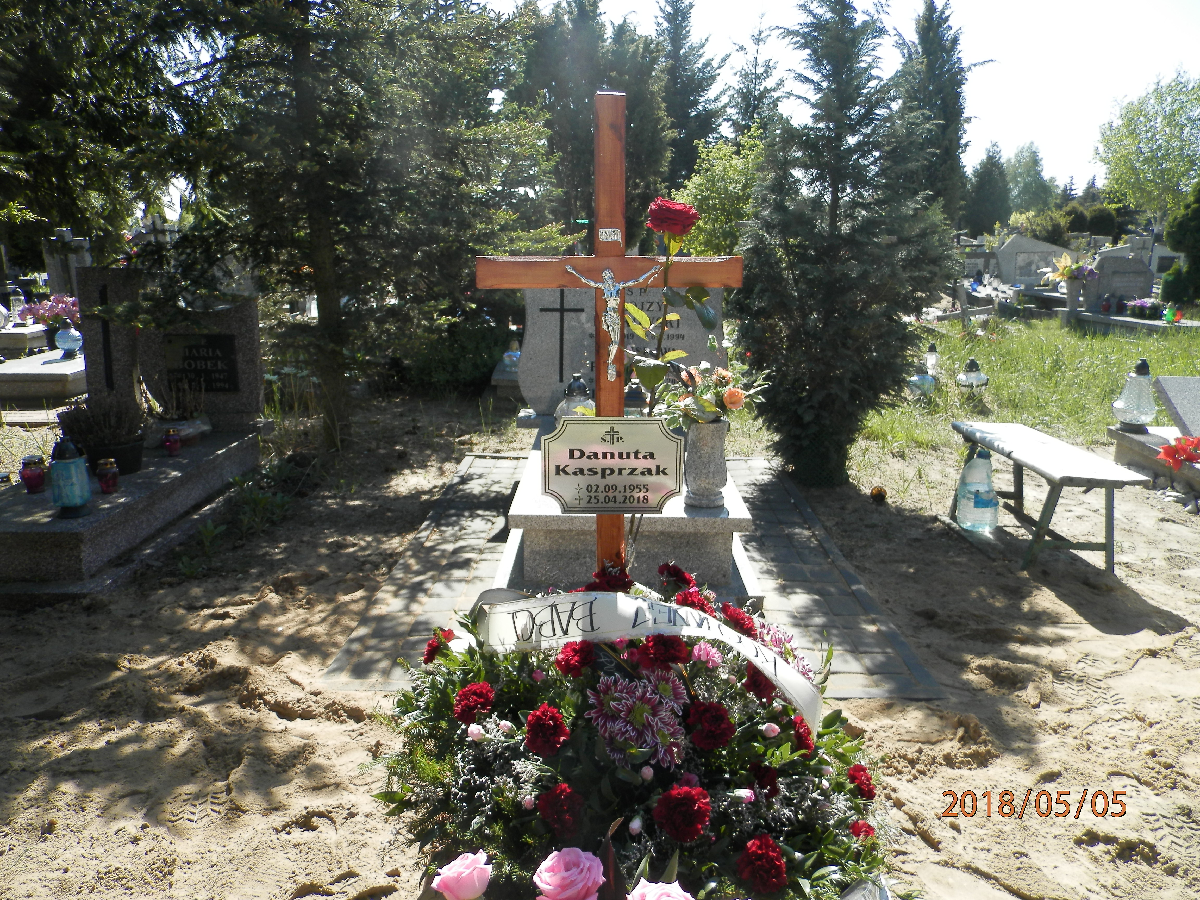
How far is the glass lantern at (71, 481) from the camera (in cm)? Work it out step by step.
Opposite edges: (63, 433), (68, 518)
True size ~ 31.2 cm
Size in the image = sqrt((68 - 63)**2 + (518 - 433)**2) = 85 px
Focal length ~ 870 px
Depth = focal length * true size / size in the image = 870 * 31.2 / 85 = 319.3 cm
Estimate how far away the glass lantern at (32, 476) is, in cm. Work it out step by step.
Opposite edges: (32, 455), (32, 493)
True size ~ 15.7 cm
Size in the image = 493 - 455 = 38 px
Depth = focal length * true size / size in the image = 870 * 15.7 / 38 = 359.4 cm
